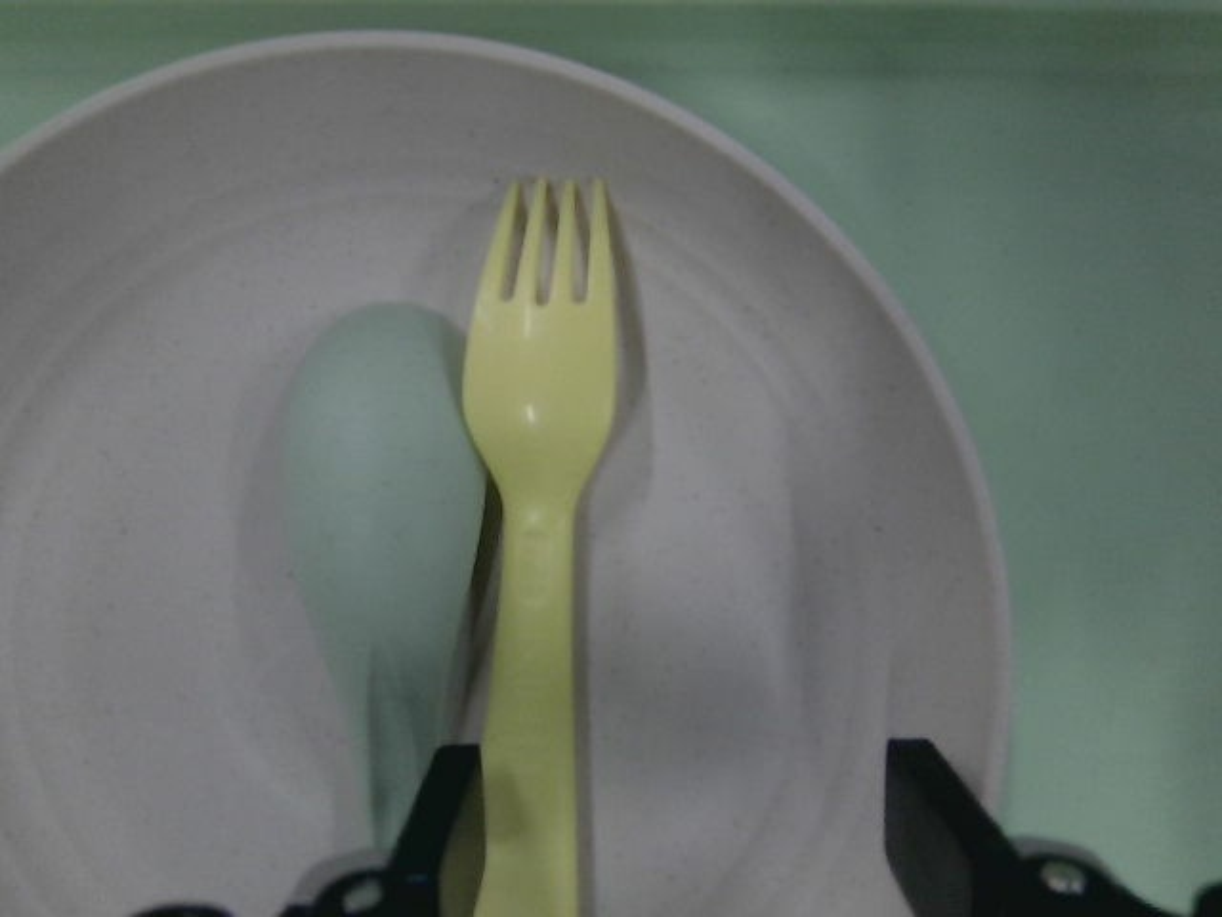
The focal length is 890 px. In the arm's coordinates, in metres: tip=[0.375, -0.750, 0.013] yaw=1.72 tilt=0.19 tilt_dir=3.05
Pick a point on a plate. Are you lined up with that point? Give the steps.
Plate: at (795, 583)
Going straight down, the gripper lands at: (677, 772)
Offset right in the picture ≈ 0.023 m
Offset up in the picture ≈ 0.035 m
Picture right, in the arm's axes = (cos(yaw), sin(yaw)) = (cos(1.72), sin(1.72)) = (-0.149, 0.989)
Picture up, in the arm's axes = (-sin(yaw), cos(yaw)) = (-0.989, -0.149)
Move = offset right × picture right + offset up × picture up = 0.023 × (-0.149, 0.989) + 0.035 × (-0.989, -0.149) = (-0.038, 0.018) m
New position = tip + move = (0.375, -0.750) + (-0.038, 0.018) = (0.337, -0.732) m
Length of the move = √((-0.038)² + 0.018²) = 0.042 m
Lined up (within 0.02 m)? 0.042 ≥ 0.02, so no
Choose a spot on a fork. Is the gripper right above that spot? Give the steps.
Fork: at (541, 342)
Going straight down, the gripper lands at: (677, 772)
Offset right in the picture ≈ -0.024 m
Offset up in the picture ≈ 0.078 m
Picture right, in the arm's axes = (cos(yaw), sin(yaw)) = (cos(1.72), sin(1.72)) = (-0.149, 0.989)
Picture up, in the arm's axes = (-sin(yaw), cos(yaw)) = (-0.989, -0.149)
Move = offset right × picture right + offset up × picture up = -0.024 × (-0.149, 0.989) + 0.078 × (-0.989, -0.149) = (-0.074, -0.035) m
New position = tip + move = (0.375, -0.750) + (-0.074, -0.035) = (0.301, -0.785) m
Length of the move = √((-0.074)² + (-0.035)²) = 0.082 m
Lined up (within 0.02 m)? 0.082 ≥ 0.02, so no
